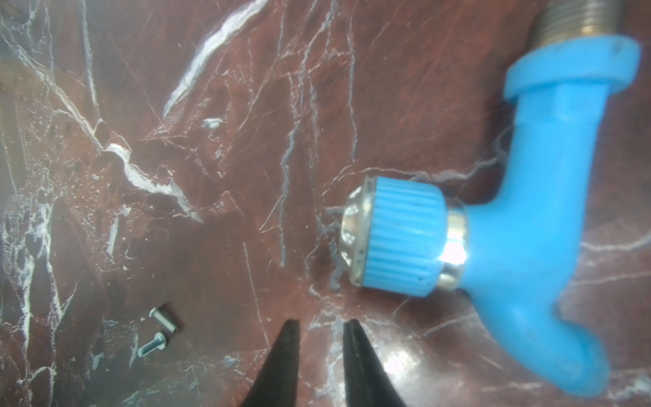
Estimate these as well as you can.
- In this image, is the blue plastic tap at [528, 211] less than 4.3 in from the tips of the fingers?
[A] No
[B] Yes
- [B] Yes
